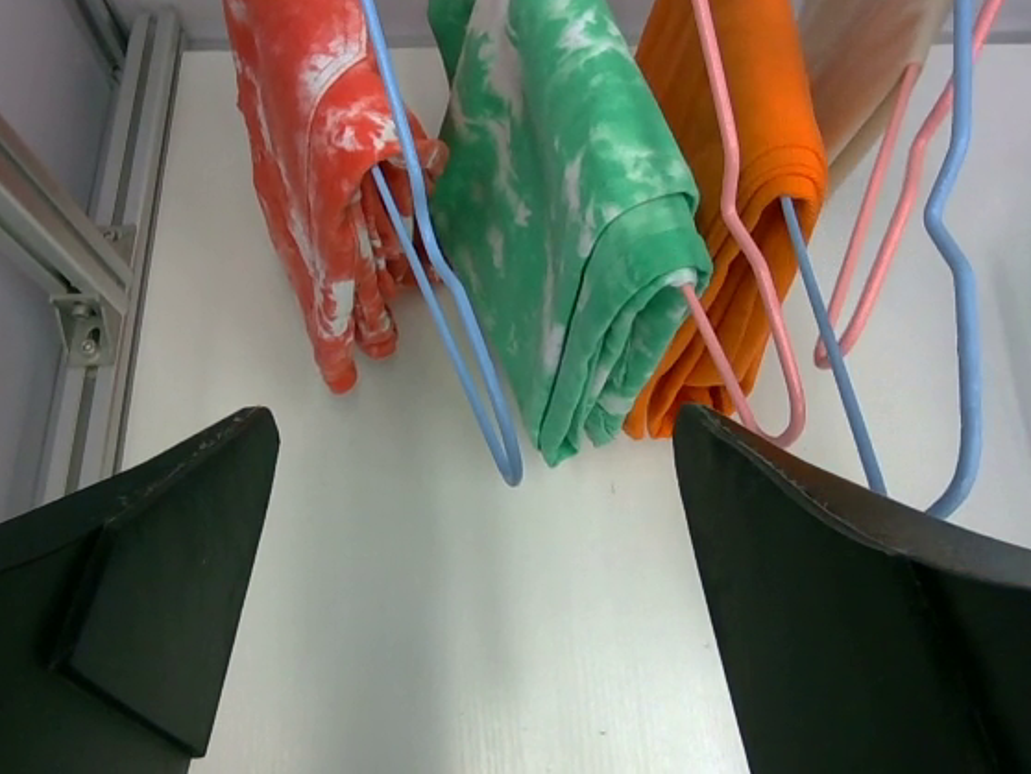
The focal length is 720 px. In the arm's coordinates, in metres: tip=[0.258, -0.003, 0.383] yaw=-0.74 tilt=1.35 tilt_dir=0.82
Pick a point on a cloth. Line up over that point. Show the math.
Cloth: at (562, 205)
Going straight down, the gripper lands at: (456, 615)
Offset right in the image ≈ 0.040 m
Offset up in the image ≈ 0.134 m
Image right, in the arm's axes = (cos(yaw), sin(yaw)) = (cos(-0.74), sin(-0.74)) = (0.738, -0.674)
Image up, in the arm's axes = (-sin(yaw), cos(yaw)) = (0.674, 0.738)
Move = offset right · image right + offset up · image up = 0.040 · (0.738, -0.674) + 0.134 · (0.674, 0.738) = (0.120, 0.072) m
Goal = tip + move = (0.258, -0.003) + (0.120, 0.072) = (0.378, 0.069) m
Distance to move = √(0.120² + 0.072²) = 0.140 m
Lined up before the move (within 0.02 m)? 0.140 ≥ 0.02, so no
